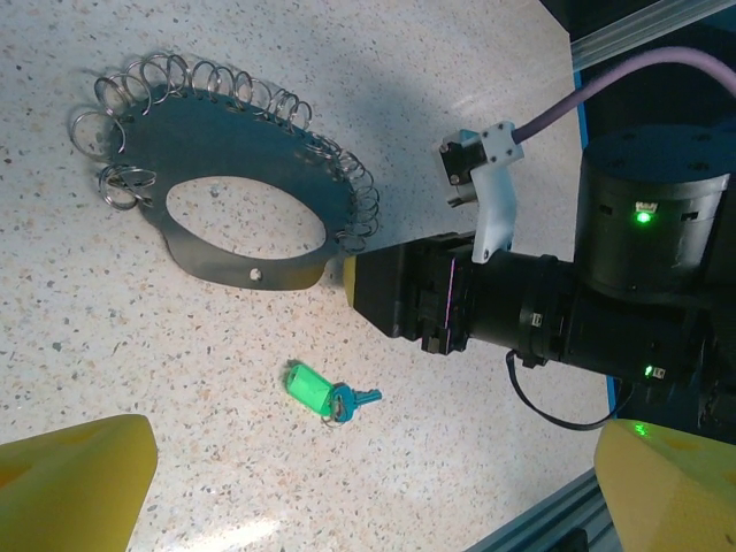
- left or right for the key
- left
- Measured only along the gripper's pointing direction, how far away from the fingertips is the key, in mm?
- approx. 173 mm
